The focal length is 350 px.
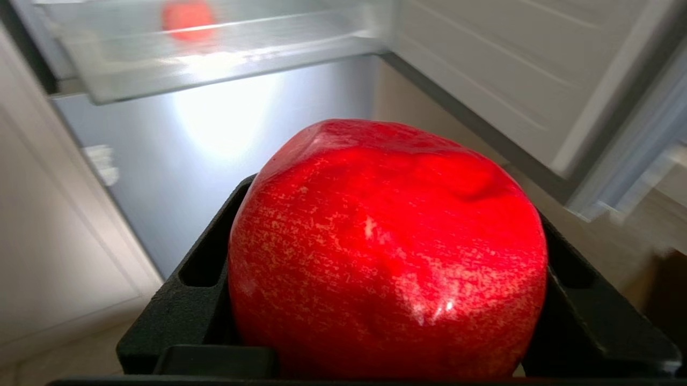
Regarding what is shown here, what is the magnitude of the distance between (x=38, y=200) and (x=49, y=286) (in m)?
0.293

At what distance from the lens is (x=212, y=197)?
2.735 feet

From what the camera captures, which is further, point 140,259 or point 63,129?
point 140,259

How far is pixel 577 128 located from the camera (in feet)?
1.130

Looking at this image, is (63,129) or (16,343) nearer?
(63,129)

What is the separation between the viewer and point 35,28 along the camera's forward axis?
0.534 meters

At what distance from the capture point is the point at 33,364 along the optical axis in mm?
1004

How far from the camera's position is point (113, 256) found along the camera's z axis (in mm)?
915

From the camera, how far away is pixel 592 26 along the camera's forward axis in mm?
300

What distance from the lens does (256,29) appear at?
0.477m

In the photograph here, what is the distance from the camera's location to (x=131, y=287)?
3.342 ft

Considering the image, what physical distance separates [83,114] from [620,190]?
0.788m

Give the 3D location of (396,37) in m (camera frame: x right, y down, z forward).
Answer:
(0.084, -0.250, 0.557)

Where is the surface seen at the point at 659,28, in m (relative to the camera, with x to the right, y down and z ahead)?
(0.243, -0.127, 0.264)

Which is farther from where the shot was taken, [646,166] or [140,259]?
[140,259]

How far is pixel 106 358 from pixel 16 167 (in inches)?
25.74

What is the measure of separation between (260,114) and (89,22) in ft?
1.241

